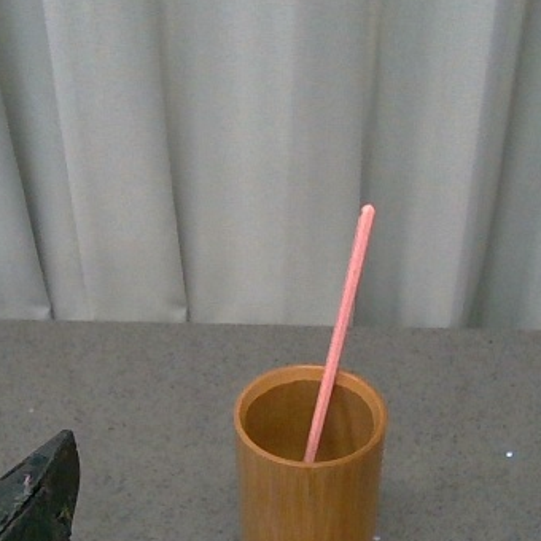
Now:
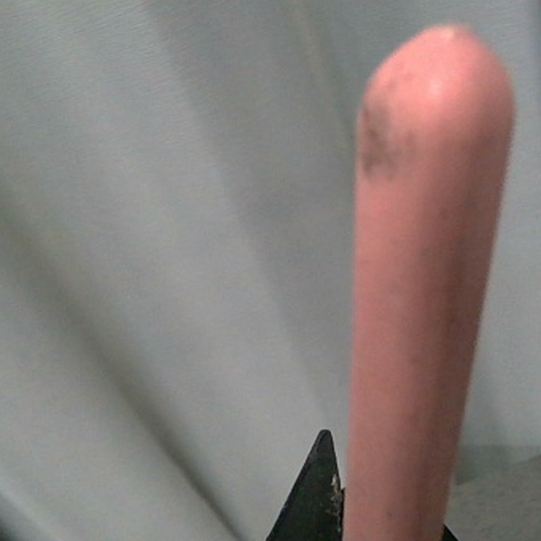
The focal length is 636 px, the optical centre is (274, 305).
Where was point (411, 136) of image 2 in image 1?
out of view
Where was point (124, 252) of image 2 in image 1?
[218, 30]
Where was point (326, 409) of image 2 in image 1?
[292, 202]
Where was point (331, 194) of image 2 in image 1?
[354, 46]
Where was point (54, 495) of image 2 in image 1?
[97, 176]
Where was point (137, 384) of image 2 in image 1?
[180, 135]
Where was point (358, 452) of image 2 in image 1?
on the gripper
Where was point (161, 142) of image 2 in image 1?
out of view
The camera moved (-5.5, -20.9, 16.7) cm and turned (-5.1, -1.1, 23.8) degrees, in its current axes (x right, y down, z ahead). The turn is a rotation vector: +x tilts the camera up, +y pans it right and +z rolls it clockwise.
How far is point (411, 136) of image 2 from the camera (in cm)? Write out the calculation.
In image 1: out of view, so can't triangulate
Estimated depth ≈ 4.2 cm
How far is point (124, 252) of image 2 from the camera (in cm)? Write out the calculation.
In image 1: (218, 30)
Lens distortion: small
Corrected for the turn = (218, 30) rotated by (5.1, 1.1, -23.8) degrees = (106, 9)
Parallax in y = 9 − 252 = -243 px
Pixels from centre = 9 − 305 = -296 px
Depth = (focal length × move down − pixels from centre × move ahead) ÷ parallax = (636 × (-20.9) − (-296) × 16.7) ÷ (-243) = (-13292.4 − (-4943.2)) ÷ (-243) = -8349.2 ÷ (-243) = 34.4 cm
